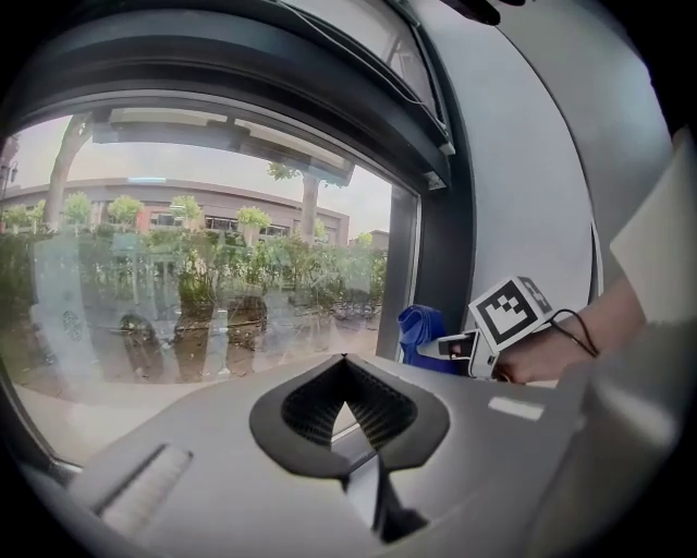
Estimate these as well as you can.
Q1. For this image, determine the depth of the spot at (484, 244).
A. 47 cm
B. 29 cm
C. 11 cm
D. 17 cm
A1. B

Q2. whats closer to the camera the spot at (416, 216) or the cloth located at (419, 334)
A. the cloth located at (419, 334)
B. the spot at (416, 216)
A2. A

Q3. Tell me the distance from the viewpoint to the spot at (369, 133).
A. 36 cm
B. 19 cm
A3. B

